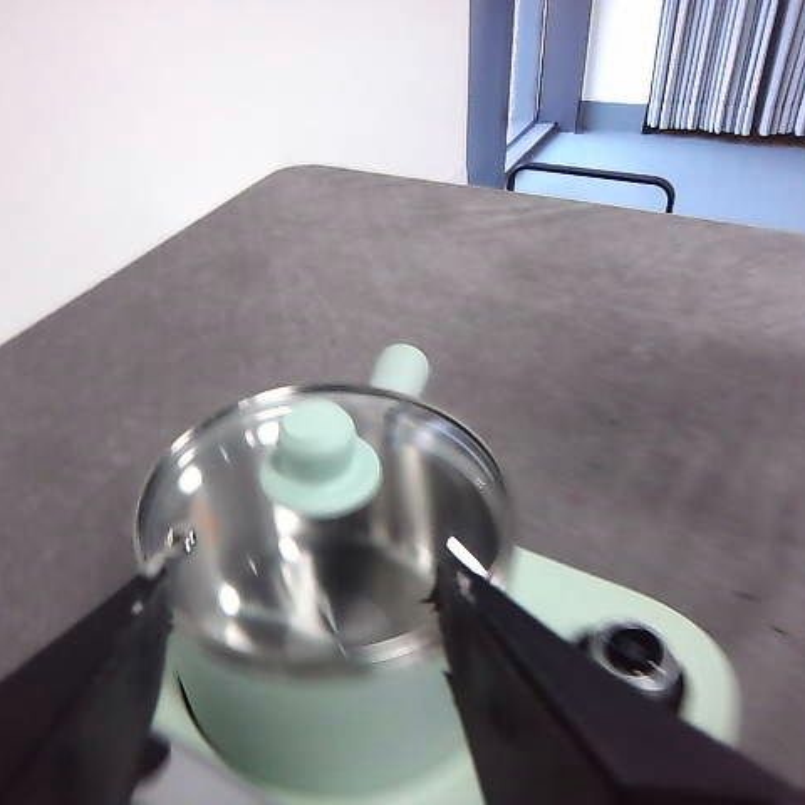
How far away along the pointing direction is the pot handle from the gripper fingertips?
Answer:
31.1 cm
Am I to the right of the pot handle, meaning I should slide left?
Answer:
No
